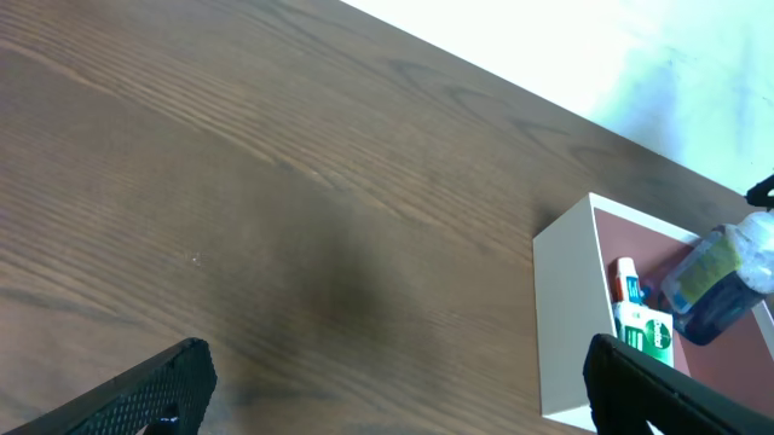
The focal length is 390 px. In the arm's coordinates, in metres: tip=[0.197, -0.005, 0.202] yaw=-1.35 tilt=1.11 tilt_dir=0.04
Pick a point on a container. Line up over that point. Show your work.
Container: at (569, 307)
Spot straight below the gripper: below the picture
Gap right in the picture ≈ 0.236 m
Gap up in the picture ≈ 0.117 m
Picture right, in the arm's axes = (cos(yaw), sin(yaw)) = (cos(-1.35), sin(-1.35)) = (0.219, -0.976)
Picture up, in the arm's axes = (-sin(yaw), cos(yaw)) = (0.976, 0.219)
Move = gap right × picture right + gap up × picture up = 0.236 × (0.219, -0.976) + 0.117 × (0.976, 0.219) = (0.166, -0.205) m
Target = tip + move = (0.197, -0.005) + (0.166, -0.205) = (0.363, -0.210) m
Length of the move = √(0.166² + (-0.205)²) = 0.264 m
Lined up already (within 0.02 m)? 0.264 ≥ 0.02, so no
